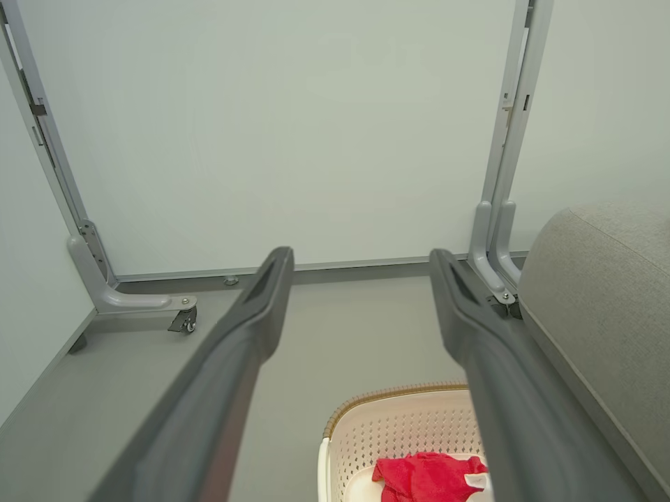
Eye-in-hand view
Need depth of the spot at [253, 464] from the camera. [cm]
Around 56.2 cm
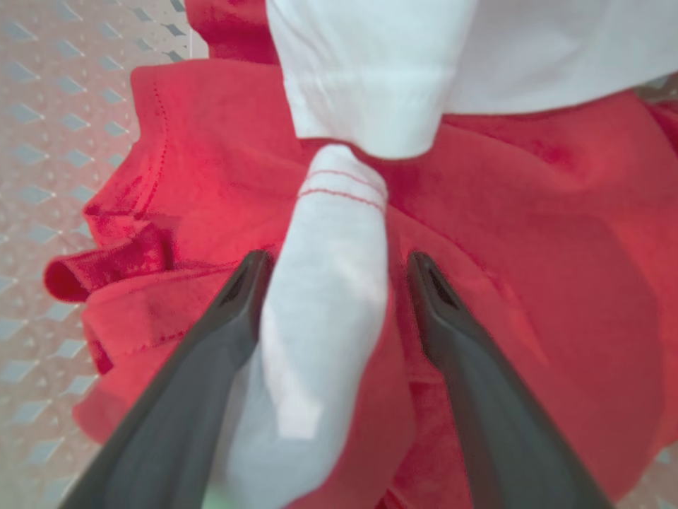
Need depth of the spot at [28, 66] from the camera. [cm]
Around 9.3 cm
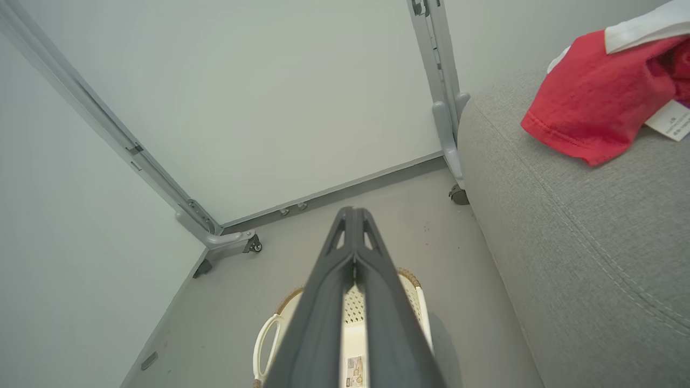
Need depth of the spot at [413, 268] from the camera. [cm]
Around 64.5 cm
